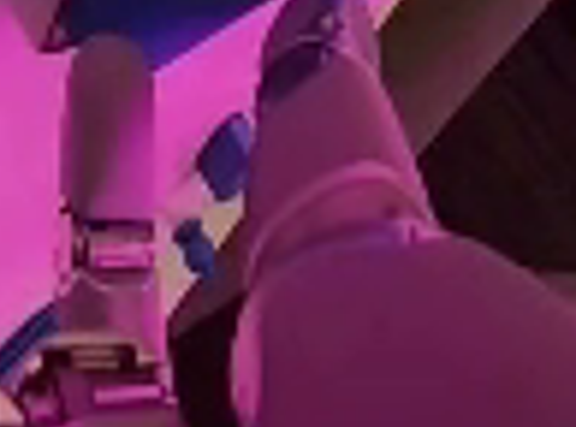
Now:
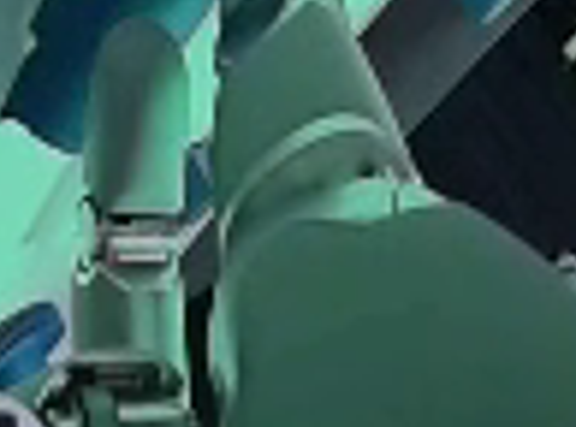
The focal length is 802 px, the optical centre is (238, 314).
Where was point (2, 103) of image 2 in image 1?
[45, 34]
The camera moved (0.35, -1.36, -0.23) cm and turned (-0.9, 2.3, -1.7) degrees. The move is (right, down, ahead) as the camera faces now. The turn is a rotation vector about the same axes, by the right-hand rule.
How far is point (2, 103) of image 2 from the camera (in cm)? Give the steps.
Same point in image 1: (45, 34)
Lens distortion: too large to triangulate
Depth by eye ~ 14.3 cm
